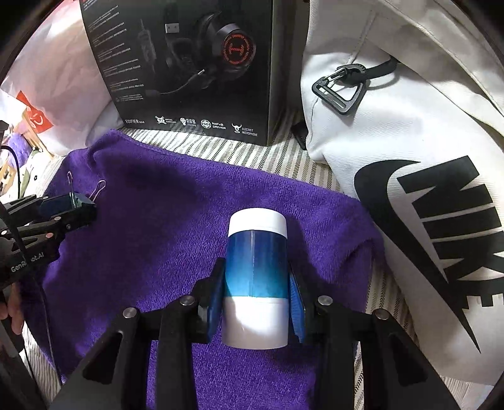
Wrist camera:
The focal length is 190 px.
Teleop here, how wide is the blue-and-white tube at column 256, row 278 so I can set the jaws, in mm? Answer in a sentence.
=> To fit around the blue-and-white tube at column 256, row 278, the fingers should spread 34 millimeters.
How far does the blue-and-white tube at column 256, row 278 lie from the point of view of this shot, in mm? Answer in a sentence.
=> The distance from the camera to the blue-and-white tube at column 256, row 278 is 91 millimeters.
